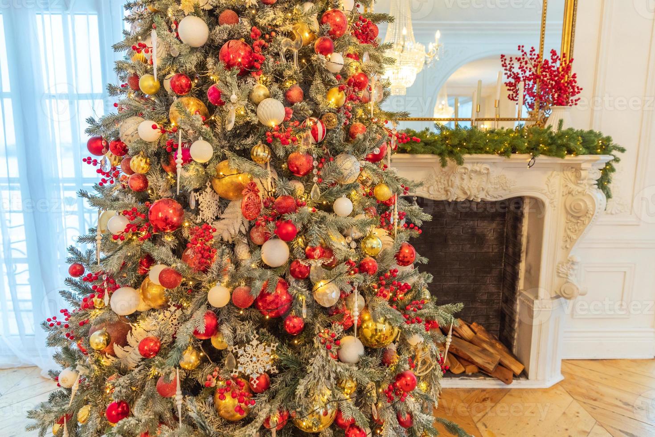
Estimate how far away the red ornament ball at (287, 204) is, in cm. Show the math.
Opposite edges: (273, 204), (297, 204)
True size ≈ 6.5 cm
Size in the image = 297 - 273 = 24 px
Focal length ≈ 410 px
Distance = focal length · true size / size in the image = 410 · 6.5 / 24 = 111.0 cm
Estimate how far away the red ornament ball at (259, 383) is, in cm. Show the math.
Opposite edges: (249, 382), (270, 382)
True size ≈ 6.2 cm
Size in the image = 270 - 249 = 21 px
Distance = focal length · true size / size in the image = 410 · 6.2 / 21 = 121.0 cm
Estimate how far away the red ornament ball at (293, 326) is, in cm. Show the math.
Opposite edges: (283, 324), (304, 324)
True size ≈ 6.0 cm
Size in the image = 304 - 283 = 21 px
Distance = focal length · true size / size in the image = 410 · 6.0 / 21 = 117.1 cm
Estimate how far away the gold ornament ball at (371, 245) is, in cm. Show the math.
Opposite edges: (371, 234), (372, 256)
True size ≈ 7.0 cm
Size in the image = √((372 - 371)² + (256 - 234)²) = 22 px
Distance = focal length · true size / size in the image = 410 · 7.0 / 22 = 130.5 cm
